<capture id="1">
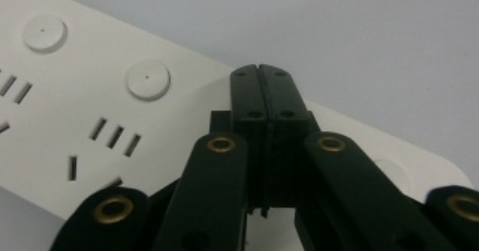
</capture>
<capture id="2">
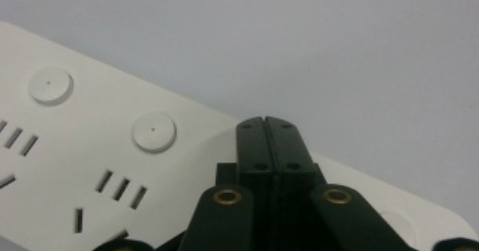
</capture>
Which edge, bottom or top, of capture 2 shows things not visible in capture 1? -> top
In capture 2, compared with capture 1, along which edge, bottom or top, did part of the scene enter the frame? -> top
